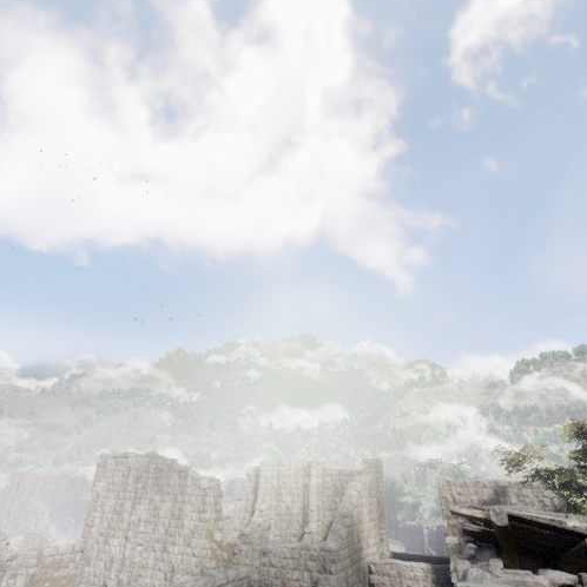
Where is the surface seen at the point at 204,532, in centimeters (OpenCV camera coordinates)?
(-584, 1572, 2482)

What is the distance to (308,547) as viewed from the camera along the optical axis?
71.0 feet

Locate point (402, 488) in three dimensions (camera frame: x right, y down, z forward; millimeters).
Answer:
(18420, 34126, 66581)

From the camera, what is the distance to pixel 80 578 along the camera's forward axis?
89.1 feet

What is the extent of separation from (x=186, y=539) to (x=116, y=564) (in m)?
6.32

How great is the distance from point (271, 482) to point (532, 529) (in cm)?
2855

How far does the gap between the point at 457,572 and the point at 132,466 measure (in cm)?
2830

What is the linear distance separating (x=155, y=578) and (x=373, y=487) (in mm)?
15981

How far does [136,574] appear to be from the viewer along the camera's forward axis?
83.4ft

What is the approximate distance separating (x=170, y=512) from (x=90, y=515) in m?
7.73

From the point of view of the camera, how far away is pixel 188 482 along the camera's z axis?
26.8 metres

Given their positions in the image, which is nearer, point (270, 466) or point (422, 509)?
point (270, 466)

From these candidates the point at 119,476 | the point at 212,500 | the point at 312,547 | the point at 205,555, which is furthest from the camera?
the point at 119,476

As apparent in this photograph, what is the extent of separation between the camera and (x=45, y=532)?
256ft

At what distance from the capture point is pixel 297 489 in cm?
3257

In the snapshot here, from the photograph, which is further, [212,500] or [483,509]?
[212,500]

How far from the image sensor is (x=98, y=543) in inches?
1107

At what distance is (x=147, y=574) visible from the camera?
2534 cm

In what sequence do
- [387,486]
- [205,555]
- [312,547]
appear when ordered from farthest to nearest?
[387,486], [205,555], [312,547]

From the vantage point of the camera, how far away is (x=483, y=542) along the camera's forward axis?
37.8 ft

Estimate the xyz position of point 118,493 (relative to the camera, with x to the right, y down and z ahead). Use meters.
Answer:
(-13.51, 15.65, 29.07)

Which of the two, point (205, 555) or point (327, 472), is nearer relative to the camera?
point (205, 555)

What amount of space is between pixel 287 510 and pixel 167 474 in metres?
10.9
